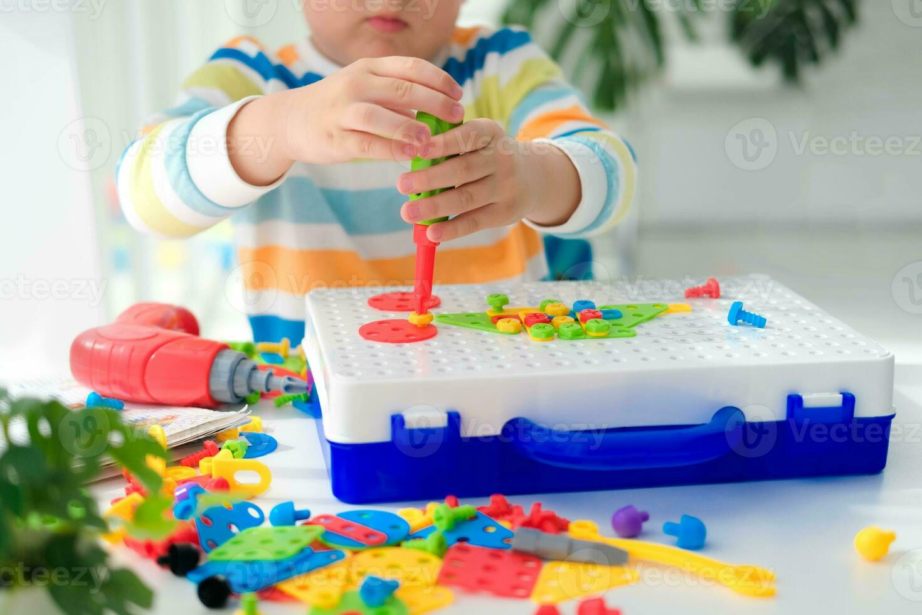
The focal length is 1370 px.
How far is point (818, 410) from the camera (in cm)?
64.5
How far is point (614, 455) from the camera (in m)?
0.617
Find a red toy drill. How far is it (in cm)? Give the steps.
Location: (168, 363)
Edge pixels: (70, 346), (306, 386)
Size in pixels = √((306 − 70)² + (386 − 346)²) = 239 px
Physical size ≈ 12.8 cm
Distance = focal length × physical size / size in pixels = 1370 × 12.8 / 239 = 73.4 cm
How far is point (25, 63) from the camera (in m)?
1.085
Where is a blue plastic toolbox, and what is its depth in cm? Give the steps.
Location: (596, 396)
Edge pixels: (319, 400), (890, 386)
Size in pixels = √((890 − 319)² + (400 − 386)²) = 571 px
Physical size ≈ 26.7 cm
Distance = focal length × physical size / size in pixels = 1370 × 26.7 / 571 = 64.1 cm
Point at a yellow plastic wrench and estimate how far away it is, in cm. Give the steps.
Location: (686, 561)
Edge pixels: (570, 528), (774, 588)
Size in pixels = √((774 − 570)² + (588 − 528)²) = 213 px
Physical size ≈ 9.0 cm
Distance = focal length × physical size / size in pixels = 1370 × 9.0 / 213 = 57.9 cm
